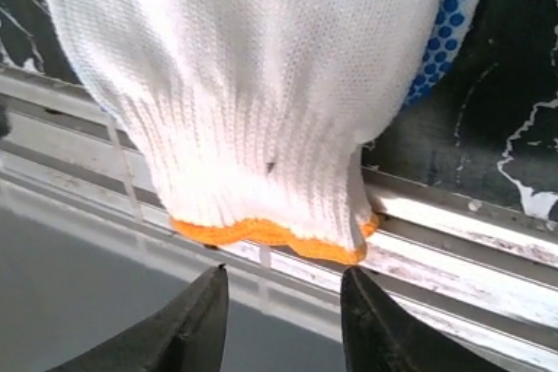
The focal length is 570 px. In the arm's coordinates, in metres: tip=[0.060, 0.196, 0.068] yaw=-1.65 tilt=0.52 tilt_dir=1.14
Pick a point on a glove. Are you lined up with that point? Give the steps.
Glove: pixel (250, 25)
Going straight down, the gripper lands at: (343, 201)
Offset right in the image ≈ -0.031 m
Offset up in the image ≈ 0.049 m
Image right, in the arm's axes = (cos(yaw), sin(yaw)) = (cos(-1.65), sin(-1.65)) = (-0.079, -0.997)
Image up, in the arm's axes = (-sin(yaw), cos(yaw)) = (0.997, -0.079)
Move = offset right * image right + offset up * image up = -0.031 * (-0.079, -0.997) + 0.049 * (0.997, -0.079) = (0.051, 0.027) m
Target = tip + move = (0.060, 0.196) + (0.051, 0.027) = (0.111, 0.223) m
Distance to move = sqrt(0.051^2 + 0.027^2) = 0.058 m
Lined up (within 0.02 m)? 0.058 >= 0.02, so no
